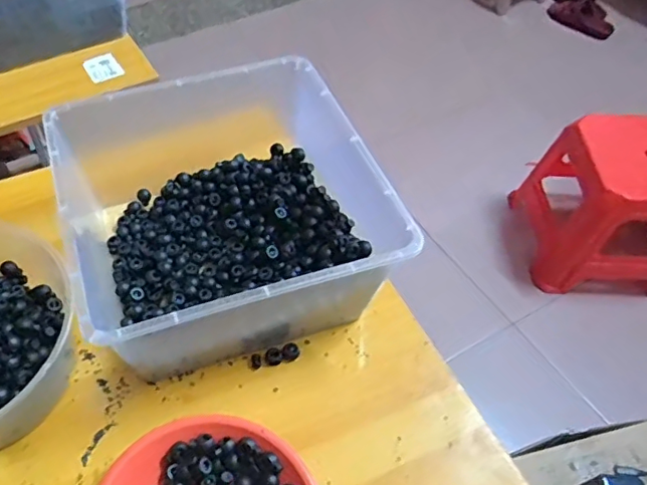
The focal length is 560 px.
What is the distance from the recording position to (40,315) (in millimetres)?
520

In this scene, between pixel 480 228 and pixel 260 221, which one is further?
pixel 480 228

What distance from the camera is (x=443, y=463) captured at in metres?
0.53

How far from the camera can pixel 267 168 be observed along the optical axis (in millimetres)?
669

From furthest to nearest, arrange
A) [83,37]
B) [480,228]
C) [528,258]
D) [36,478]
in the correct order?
1. [480,228]
2. [528,258]
3. [83,37]
4. [36,478]

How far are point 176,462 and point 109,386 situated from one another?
0.372ft

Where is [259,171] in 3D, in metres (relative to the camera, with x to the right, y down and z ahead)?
(-0.077, -0.084, 0.666)

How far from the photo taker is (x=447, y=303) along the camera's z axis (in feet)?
4.18

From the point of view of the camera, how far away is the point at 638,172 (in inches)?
42.46

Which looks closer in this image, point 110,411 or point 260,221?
point 110,411

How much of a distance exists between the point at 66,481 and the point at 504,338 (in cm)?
92.9

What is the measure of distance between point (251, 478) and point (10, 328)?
268mm

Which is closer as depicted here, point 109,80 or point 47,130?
point 47,130

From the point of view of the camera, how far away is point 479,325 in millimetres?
1225

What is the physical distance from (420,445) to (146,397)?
10.62 inches

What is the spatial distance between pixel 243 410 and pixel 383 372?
0.15 metres

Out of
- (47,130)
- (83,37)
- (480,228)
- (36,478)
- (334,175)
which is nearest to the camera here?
(36,478)

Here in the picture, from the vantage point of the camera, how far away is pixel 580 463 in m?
0.72

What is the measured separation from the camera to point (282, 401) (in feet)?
1.79

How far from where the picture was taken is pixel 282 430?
1.723 ft

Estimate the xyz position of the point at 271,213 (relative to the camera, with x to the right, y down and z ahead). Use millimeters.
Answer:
(-61, -32, 641)

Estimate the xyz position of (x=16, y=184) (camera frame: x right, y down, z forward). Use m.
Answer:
(-0.369, -0.070, 0.640)

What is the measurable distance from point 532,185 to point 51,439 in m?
1.07
